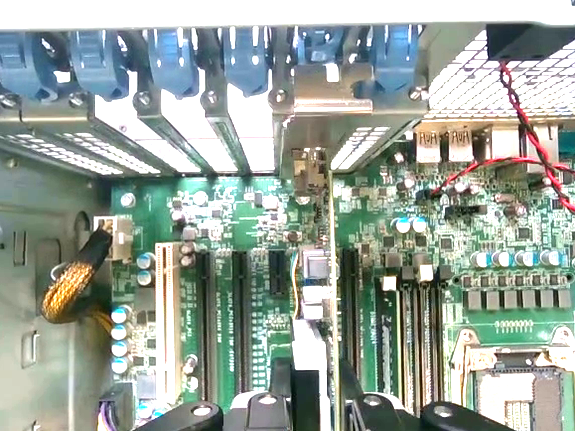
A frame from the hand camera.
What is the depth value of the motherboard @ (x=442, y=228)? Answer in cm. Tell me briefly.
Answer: Close to 22.8 centimeters.
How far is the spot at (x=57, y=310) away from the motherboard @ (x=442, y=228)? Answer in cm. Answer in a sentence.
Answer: My estimate is 19.9 centimeters.
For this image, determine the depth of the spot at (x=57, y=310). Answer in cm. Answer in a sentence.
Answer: I'd estimate 15.4 centimeters.
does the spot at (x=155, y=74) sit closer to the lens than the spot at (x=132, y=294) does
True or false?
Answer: True
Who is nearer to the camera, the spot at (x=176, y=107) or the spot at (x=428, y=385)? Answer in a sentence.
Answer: The spot at (x=176, y=107) is closest.
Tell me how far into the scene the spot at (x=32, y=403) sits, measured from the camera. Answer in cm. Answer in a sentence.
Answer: It's roughly 15.9 centimeters from the lens.
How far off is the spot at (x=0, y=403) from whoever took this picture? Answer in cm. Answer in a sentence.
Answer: I'd say 14.1 centimeters.
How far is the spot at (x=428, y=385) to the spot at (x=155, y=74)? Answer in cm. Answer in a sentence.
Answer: I'd say 21.1 centimeters.
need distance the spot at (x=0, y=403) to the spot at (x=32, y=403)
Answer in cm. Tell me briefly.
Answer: Best guess: 2.0 centimeters.
